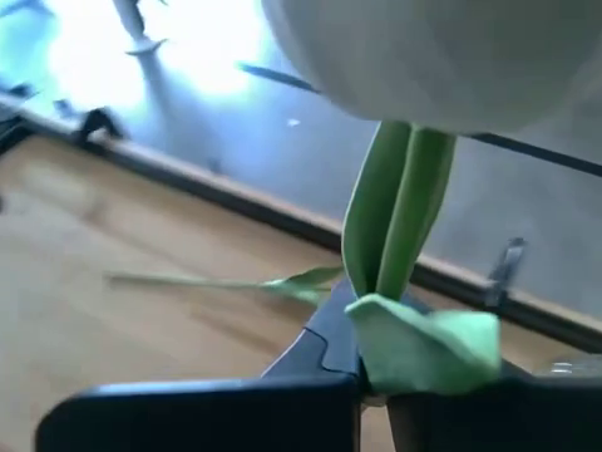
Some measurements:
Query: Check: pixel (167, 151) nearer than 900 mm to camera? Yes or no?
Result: no
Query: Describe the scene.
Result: A dark gripper is in the foreground over a light wooden surface with a dark edge, with green plant parts and a pale green piece of material near its fingers. A large, blurry white shape fills the top of the view. A grey floor is visible beyond the table.
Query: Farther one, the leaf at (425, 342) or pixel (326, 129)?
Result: pixel (326, 129)
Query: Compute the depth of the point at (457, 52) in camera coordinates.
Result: 60 mm
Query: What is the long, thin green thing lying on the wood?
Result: A plant stem with a leaf
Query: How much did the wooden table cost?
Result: Can't tell from the photo
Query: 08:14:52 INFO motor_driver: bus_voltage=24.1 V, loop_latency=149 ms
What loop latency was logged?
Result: The logged loop latency was 149 ms.
